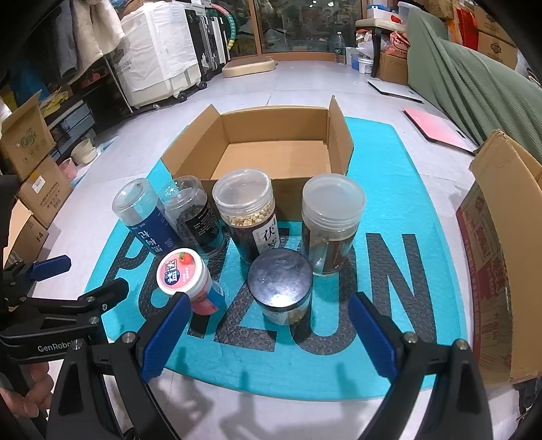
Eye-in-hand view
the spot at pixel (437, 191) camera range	32 cm
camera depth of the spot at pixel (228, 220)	20 cm
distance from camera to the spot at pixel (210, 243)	27 cm
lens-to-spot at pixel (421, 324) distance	19 cm
